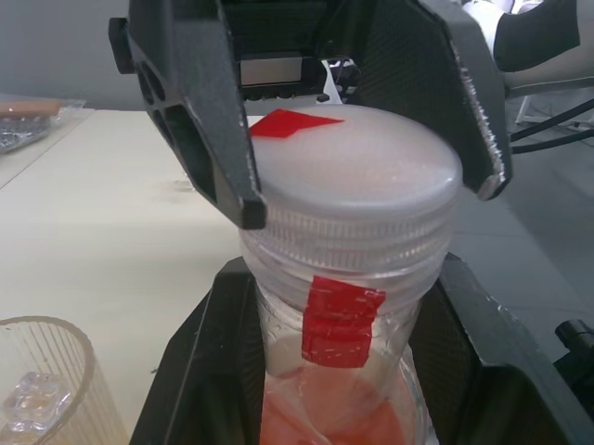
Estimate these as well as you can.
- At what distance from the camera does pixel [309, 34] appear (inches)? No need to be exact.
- 4 in.
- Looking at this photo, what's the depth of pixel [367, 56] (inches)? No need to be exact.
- 4 in.
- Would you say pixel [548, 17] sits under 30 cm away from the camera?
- Yes.
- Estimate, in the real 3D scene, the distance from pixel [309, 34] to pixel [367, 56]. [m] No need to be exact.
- 0.02 m.
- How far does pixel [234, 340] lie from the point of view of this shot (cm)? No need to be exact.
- 6 cm.
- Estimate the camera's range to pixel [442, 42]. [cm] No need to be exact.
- 6 cm.
